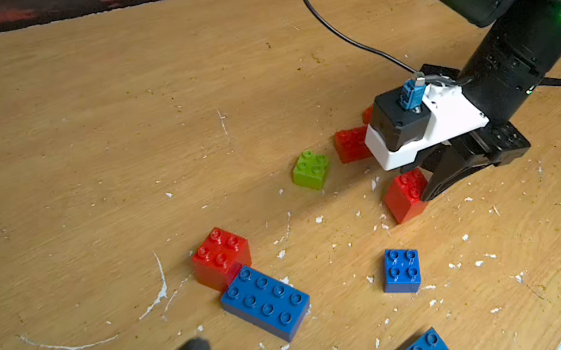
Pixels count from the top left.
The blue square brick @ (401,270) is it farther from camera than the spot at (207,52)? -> Nope
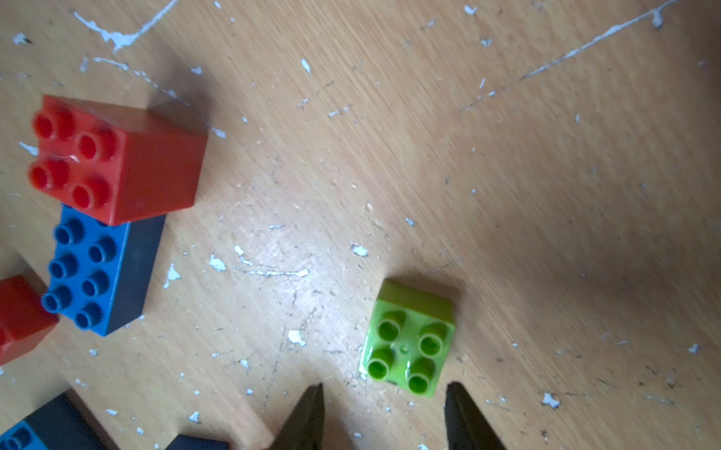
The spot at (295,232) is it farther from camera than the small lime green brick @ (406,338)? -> Yep
